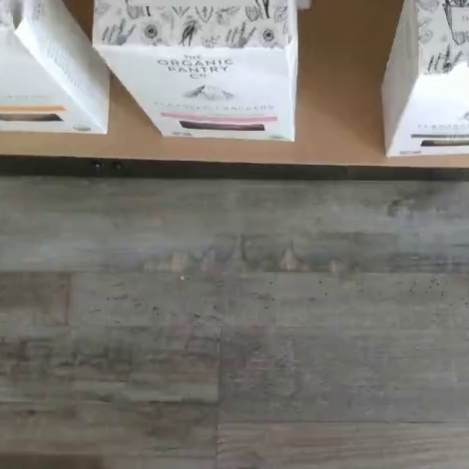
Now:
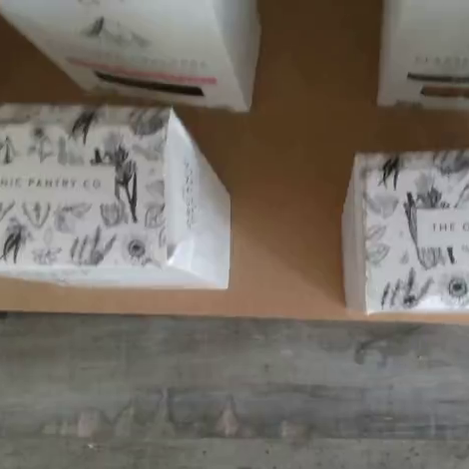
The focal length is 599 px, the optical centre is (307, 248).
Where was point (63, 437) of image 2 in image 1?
[160, 272]
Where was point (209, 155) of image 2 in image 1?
hidden
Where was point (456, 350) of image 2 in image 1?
[468, 206]
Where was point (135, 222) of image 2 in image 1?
[268, 18]
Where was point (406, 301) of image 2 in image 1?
[445, 67]
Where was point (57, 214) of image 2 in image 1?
[217, 13]
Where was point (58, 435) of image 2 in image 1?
[156, 270]
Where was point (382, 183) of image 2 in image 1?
out of view
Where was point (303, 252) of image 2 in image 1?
[352, 114]
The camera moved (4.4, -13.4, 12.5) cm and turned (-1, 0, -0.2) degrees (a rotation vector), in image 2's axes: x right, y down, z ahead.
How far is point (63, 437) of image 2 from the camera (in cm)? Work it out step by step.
In image 1: (160, 272)
Lens distortion: small
Without the rotation = (160, 272) rotated by (1, 0, 0.2) degrees = (160, 261)
Parallax in y = 261 - 437 = -176 px
Pixels from centre = 261 - 248 = 13 px
Depth = (focal length * move down - pixels from centre * move ahead) / parallax = (599 * (-13.4) - 13 * 12.5) / (-176) = (-8026.6 - 162.5) / (-176) = -8189.1 / (-176) = 46.5 cm
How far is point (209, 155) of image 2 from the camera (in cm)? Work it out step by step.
In image 1: hidden, so can't triangulate
Depth by eye ~ 42.8 cm
